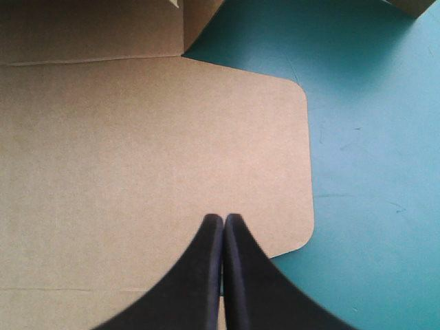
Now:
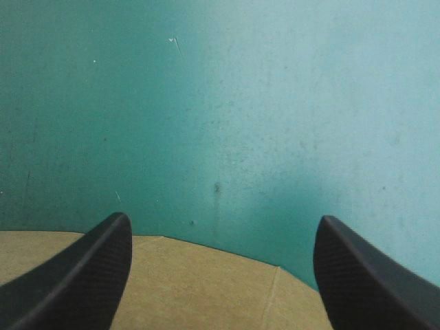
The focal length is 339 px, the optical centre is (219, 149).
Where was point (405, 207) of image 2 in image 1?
out of view
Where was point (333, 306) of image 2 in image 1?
on the gripper
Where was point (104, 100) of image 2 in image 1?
out of view
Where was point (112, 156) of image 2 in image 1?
out of view
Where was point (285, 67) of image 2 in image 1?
out of view
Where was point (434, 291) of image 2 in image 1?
on the gripper
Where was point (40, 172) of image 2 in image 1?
out of view
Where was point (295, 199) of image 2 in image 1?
out of view
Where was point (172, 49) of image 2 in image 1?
out of view
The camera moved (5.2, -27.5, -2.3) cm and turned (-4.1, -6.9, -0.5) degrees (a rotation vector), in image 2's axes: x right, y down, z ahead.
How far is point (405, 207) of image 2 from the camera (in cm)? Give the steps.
Match in image 1: out of view, so can't triangulate
Estimated depth ~ 25.9 cm
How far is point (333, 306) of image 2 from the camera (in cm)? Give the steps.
Match in image 1: it moves with the camera, so can't triangulate
Estimated depth ~ 10.4 cm
